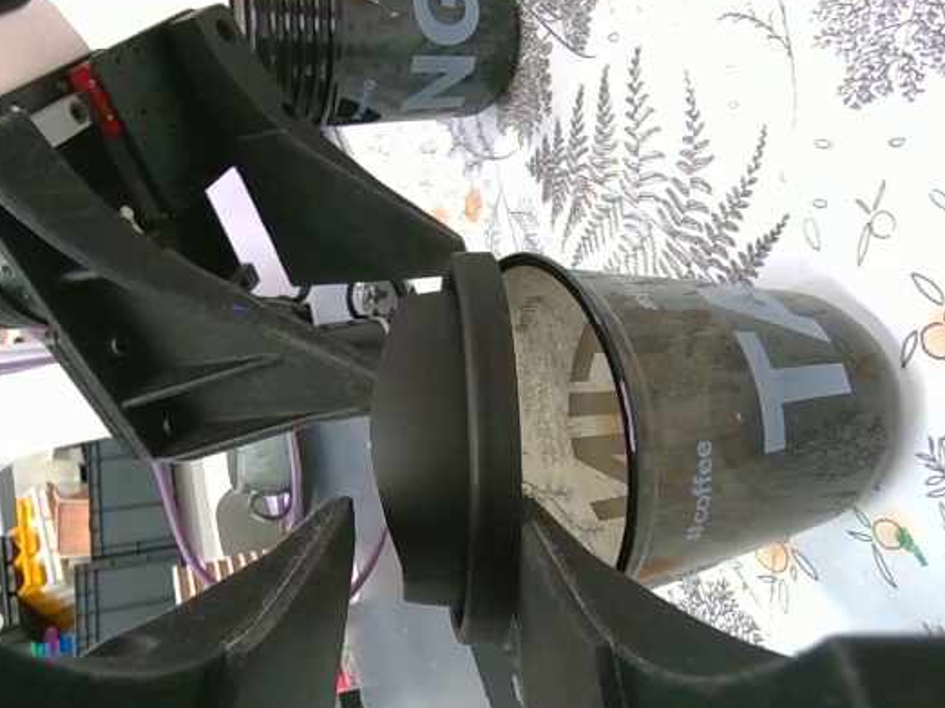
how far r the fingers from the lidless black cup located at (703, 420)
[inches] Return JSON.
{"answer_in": 2.3}
